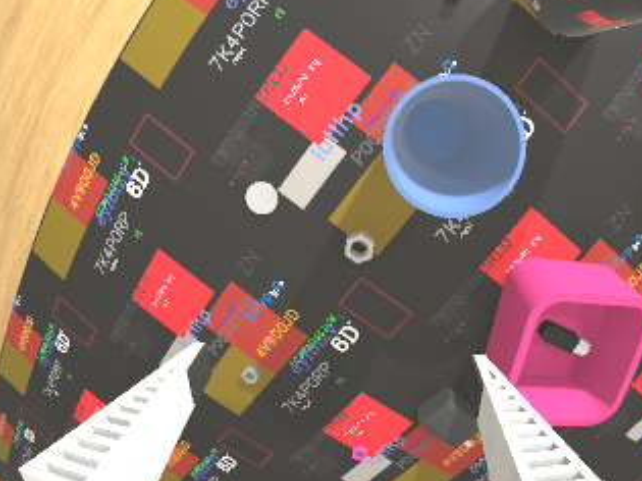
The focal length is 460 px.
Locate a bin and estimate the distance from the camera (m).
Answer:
(553, 369), 0.340 m

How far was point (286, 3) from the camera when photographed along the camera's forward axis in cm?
28.2

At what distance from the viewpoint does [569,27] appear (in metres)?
0.231

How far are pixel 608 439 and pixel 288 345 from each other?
328 millimetres

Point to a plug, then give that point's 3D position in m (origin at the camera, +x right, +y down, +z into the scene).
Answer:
(449, 418), at (0.101, 0.147, 0.342)

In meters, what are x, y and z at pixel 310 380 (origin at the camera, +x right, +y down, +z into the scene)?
(-0.010, 0.118, 0.374)

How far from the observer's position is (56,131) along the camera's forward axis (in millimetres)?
1101

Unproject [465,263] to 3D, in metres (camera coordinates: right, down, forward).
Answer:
(0.106, 0.018, 0.323)

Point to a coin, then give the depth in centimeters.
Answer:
(261, 198), 32.7 centimeters

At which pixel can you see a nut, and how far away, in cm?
(359, 255), 32.5 cm

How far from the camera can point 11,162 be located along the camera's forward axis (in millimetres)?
1155

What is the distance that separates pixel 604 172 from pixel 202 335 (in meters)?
0.345

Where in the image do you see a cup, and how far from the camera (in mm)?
(455, 145), 293 mm

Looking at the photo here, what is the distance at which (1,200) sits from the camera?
1.204 m

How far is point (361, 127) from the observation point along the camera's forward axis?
0.992ft

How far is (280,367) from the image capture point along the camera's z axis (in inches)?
14.75

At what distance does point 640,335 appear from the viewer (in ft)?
0.852
